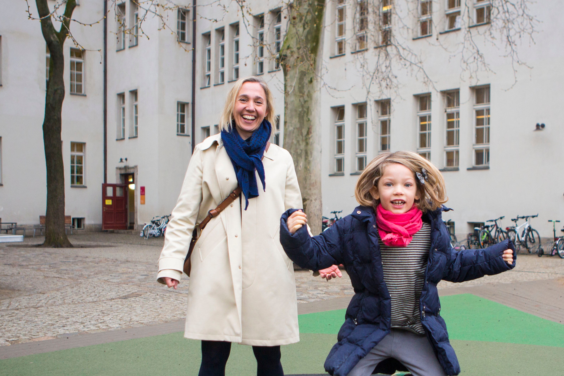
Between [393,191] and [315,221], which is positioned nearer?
[393,191]

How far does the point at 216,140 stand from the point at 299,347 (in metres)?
3.47

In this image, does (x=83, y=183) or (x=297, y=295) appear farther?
(x=83, y=183)

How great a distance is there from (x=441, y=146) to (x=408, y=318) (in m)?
19.4

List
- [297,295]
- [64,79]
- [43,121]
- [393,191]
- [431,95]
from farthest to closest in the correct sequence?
[64,79] → [43,121] → [431,95] → [297,295] → [393,191]

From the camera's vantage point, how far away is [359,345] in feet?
10.2

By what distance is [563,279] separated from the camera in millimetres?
11946

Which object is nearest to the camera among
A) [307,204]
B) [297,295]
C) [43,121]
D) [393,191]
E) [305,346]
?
[393,191]

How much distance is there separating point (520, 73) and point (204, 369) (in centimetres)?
1833

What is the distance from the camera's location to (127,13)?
112 feet

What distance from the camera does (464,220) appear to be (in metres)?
20.9

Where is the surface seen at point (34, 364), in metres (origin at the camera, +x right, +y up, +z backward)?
(-1.96, -1.41, -5.72)

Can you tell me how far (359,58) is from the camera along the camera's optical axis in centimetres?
2402

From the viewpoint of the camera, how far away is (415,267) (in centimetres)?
319

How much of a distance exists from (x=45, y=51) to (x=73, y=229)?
7944 millimetres

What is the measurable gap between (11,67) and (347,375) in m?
31.1

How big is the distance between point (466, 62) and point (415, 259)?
52.4 feet

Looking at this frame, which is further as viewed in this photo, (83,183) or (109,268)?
(83,183)

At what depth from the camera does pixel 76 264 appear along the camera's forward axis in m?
15.8

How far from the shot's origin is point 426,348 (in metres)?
3.16

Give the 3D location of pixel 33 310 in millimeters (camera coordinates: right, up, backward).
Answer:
(-2986, -1499, -8734)

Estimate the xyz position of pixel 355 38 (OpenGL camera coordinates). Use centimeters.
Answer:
(256, 509, -2432)

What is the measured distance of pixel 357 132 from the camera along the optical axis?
24705 mm
